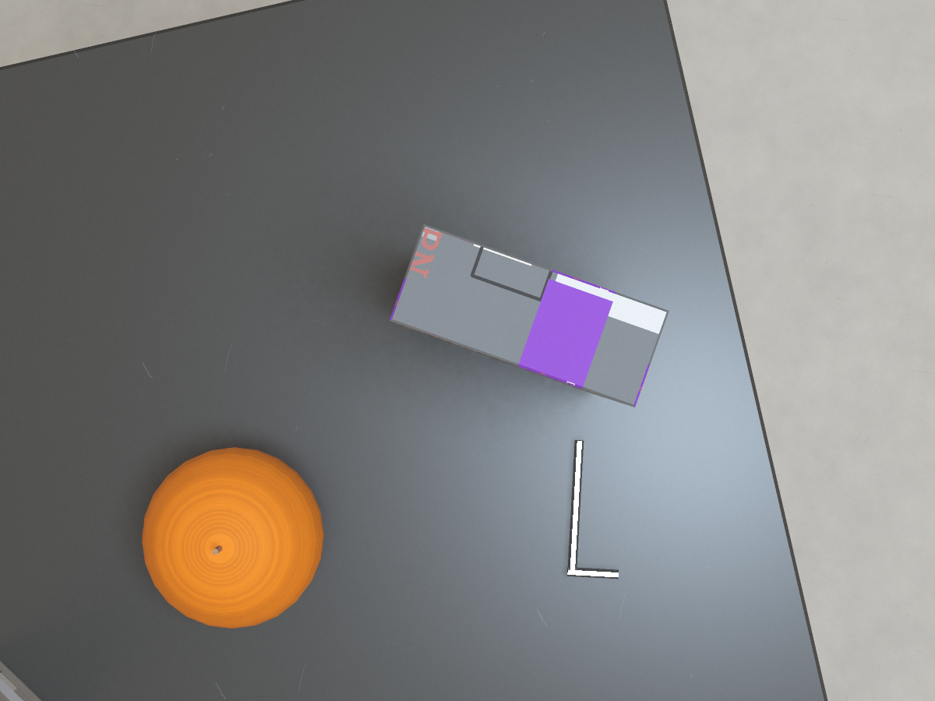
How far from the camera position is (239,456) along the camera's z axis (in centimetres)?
62.2

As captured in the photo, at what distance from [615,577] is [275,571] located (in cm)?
16.3

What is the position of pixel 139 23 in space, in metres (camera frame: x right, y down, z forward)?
(-0.314, -0.314, 1.383)

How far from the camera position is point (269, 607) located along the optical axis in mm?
616

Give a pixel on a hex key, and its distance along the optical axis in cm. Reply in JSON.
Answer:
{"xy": [576, 523], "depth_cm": 66.9}

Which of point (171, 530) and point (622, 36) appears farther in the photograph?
point (622, 36)

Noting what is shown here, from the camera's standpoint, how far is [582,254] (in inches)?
26.48

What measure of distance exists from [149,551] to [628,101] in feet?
0.975

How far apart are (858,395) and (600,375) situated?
93.7 cm

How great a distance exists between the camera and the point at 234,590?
603 mm

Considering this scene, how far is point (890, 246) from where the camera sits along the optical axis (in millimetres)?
1383

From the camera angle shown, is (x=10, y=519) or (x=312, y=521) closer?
(x=312, y=521)

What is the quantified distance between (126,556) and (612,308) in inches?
11.40

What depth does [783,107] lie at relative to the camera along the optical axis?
1.383m

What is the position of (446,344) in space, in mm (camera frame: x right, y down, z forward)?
(-10, -3, 673)

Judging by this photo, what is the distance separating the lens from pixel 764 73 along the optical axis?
1.383 m

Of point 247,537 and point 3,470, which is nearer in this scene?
point 247,537

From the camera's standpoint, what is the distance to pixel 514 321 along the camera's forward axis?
0.506m
